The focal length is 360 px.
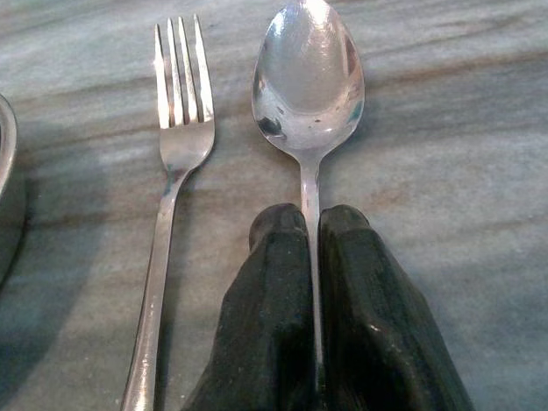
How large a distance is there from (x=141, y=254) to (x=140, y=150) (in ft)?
0.145

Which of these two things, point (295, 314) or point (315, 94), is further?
point (315, 94)

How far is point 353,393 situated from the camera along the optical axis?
0.212 feet

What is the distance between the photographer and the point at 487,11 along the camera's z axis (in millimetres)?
145

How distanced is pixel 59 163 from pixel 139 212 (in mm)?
47

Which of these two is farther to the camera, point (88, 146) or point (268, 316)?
point (88, 146)

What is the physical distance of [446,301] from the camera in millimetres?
82

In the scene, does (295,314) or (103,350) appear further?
(103,350)

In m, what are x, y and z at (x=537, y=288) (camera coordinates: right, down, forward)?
(0.060, 0.019, 0.081)

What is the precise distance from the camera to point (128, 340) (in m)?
0.088

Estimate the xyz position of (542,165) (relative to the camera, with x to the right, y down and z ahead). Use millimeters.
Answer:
(75, -11, 100)

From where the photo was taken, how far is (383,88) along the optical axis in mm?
128

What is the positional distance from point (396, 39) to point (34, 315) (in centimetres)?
15.9

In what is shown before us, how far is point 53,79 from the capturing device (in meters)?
0.169

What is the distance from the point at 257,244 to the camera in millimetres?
92

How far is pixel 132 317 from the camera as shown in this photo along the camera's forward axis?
0.091 metres

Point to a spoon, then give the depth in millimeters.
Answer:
(308, 74), 118 millimeters

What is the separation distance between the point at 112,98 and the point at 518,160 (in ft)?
0.495
